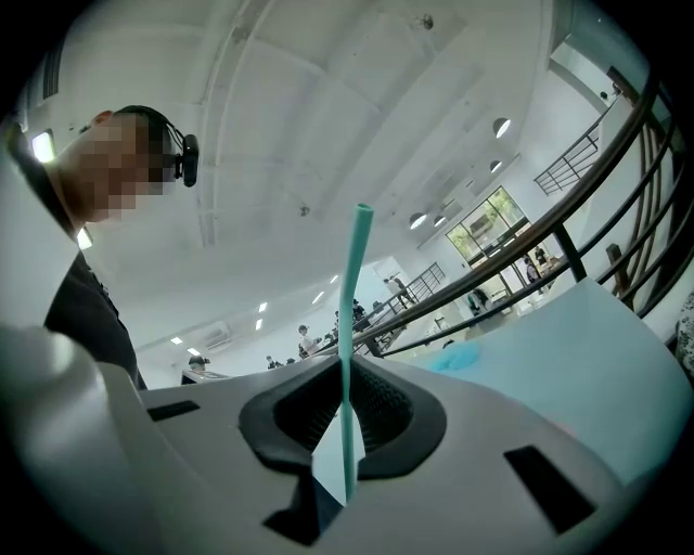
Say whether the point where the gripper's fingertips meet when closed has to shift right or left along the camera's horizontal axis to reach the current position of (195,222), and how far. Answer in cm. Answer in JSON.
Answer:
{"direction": "left", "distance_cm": 226.9}

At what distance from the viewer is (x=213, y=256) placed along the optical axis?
2.492m

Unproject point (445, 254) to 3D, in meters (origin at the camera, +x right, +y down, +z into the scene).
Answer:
(4.655, -1.010, 6.971)

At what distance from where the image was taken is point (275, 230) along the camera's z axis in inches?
136.40

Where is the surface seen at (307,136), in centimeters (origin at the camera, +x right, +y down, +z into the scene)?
(-61.3, -224.2, 212.6)

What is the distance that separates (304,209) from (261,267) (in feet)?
4.737

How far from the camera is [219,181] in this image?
6.187ft

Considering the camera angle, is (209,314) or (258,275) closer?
(209,314)

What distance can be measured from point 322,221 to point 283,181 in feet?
5.967

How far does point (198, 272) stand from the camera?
2.270m

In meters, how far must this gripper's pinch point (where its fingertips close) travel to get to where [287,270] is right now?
3.496

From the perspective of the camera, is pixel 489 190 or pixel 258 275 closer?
pixel 258 275

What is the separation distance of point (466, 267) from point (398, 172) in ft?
17.342

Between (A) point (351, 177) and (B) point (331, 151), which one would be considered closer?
(B) point (331, 151)

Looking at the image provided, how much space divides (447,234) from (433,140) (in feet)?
16.215

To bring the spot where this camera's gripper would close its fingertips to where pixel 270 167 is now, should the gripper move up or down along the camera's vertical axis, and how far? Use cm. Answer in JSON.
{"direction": "up", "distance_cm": 182.7}

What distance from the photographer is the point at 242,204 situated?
8.140ft

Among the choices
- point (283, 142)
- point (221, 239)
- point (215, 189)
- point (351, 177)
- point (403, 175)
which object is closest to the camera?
point (215, 189)

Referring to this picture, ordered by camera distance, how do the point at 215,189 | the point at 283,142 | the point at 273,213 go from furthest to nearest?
the point at 273,213 > the point at 283,142 > the point at 215,189

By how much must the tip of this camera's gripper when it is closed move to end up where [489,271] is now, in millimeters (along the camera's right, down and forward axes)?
(707, -73, 542)

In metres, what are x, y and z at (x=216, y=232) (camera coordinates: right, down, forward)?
(-2.194, -0.734, 2.316)

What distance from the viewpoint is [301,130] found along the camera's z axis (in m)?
2.001

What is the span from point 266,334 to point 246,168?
651.9cm

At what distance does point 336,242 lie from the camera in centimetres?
446.5

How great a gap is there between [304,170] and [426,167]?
3.997m

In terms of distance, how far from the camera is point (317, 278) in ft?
12.363

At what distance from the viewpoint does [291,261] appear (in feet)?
11.430
